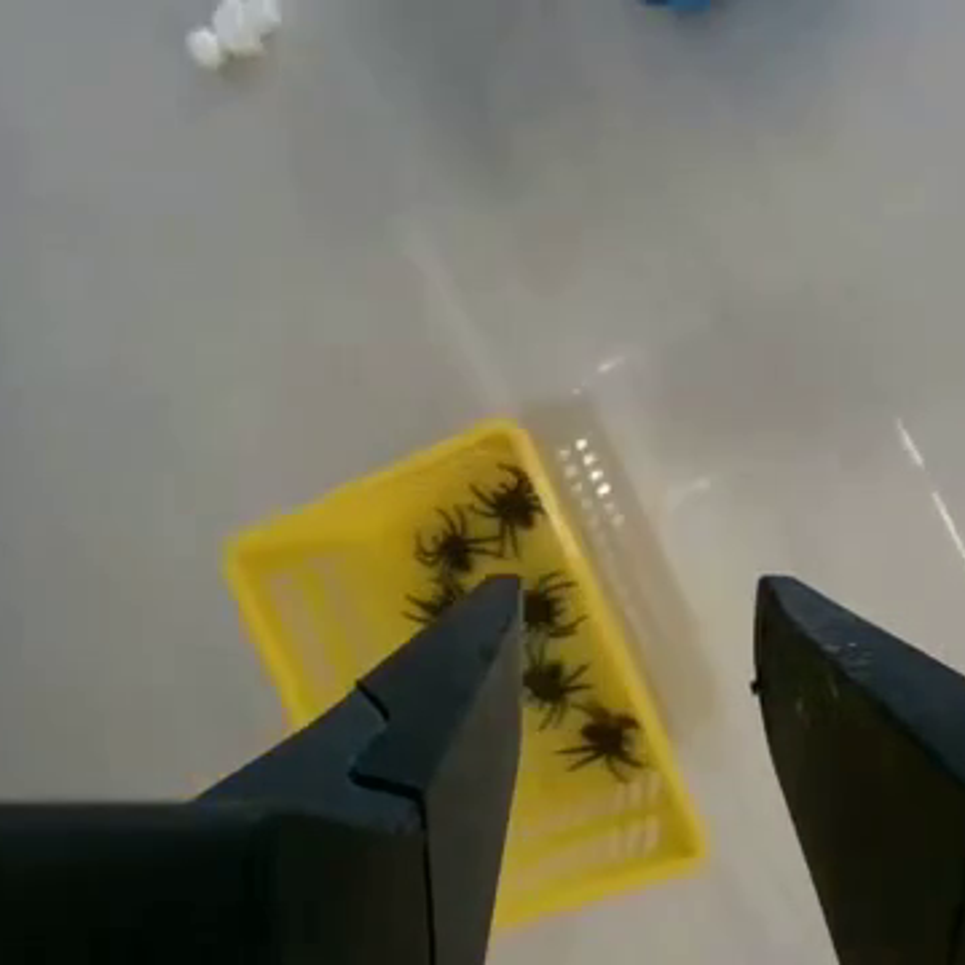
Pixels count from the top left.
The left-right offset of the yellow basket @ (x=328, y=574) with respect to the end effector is 103 mm to the left.
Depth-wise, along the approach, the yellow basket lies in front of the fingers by 194 mm.
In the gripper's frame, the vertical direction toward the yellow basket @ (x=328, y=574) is down.
